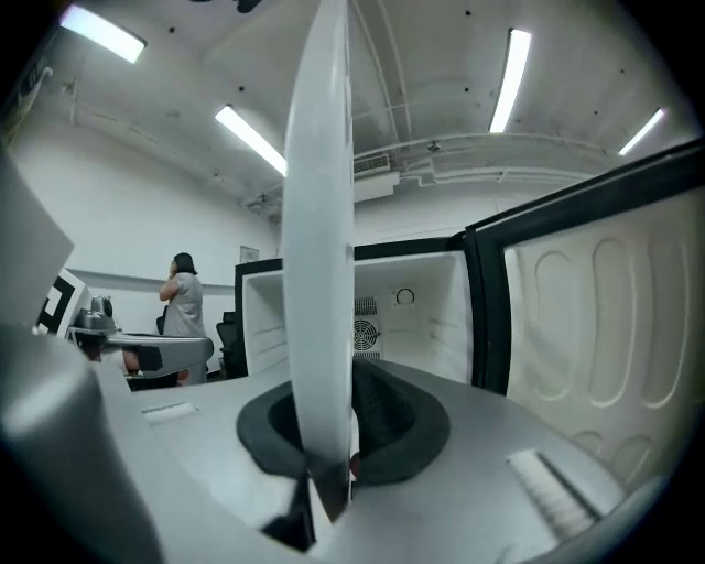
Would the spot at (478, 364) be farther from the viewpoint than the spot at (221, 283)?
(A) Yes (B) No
B
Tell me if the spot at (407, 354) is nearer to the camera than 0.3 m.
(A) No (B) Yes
A
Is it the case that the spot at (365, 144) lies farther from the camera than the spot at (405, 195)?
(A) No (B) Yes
A
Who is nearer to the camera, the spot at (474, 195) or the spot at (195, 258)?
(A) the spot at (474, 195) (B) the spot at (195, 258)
B
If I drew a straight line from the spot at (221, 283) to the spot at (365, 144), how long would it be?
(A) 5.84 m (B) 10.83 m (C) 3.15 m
C
